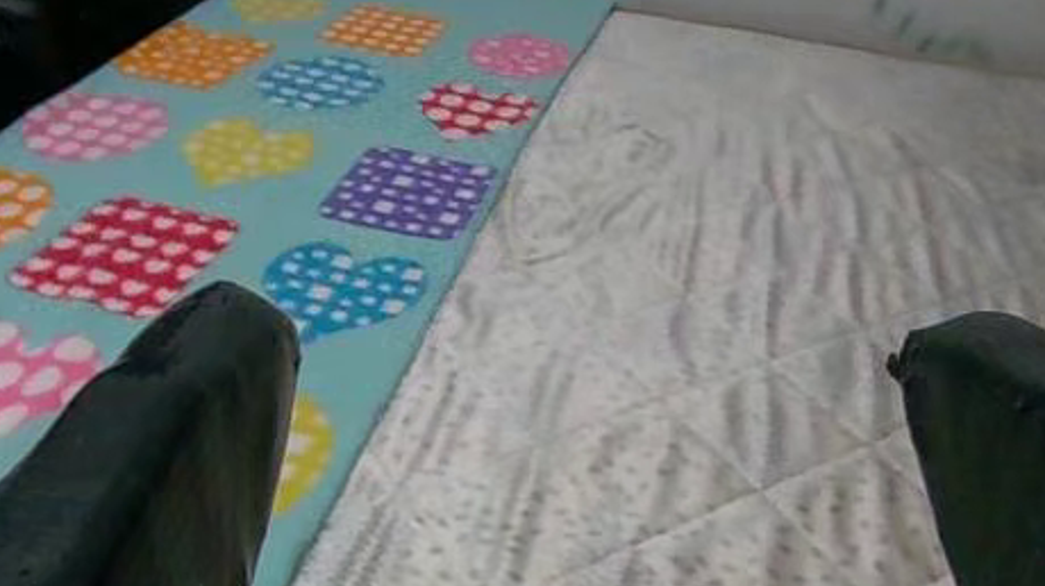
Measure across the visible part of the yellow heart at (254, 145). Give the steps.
Actual span ≈ 11.8 cm
Opposite edges: (188, 158), (309, 136)
Span in the image = √((309 − 188)² + (158 − 136)²) = 123 px
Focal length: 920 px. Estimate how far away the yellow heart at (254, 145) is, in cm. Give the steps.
Distance = focal length × actual span ÷ span in the image = 920 × 11.8 ÷ 123 = 88.3 cm
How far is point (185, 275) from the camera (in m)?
0.735
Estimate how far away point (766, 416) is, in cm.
64.7
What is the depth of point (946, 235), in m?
0.870
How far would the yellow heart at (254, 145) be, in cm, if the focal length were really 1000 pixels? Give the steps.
Distance = focal length × actual span ÷ span in the image = 1000 × 11.8 ÷ 123 = 95.9 cm
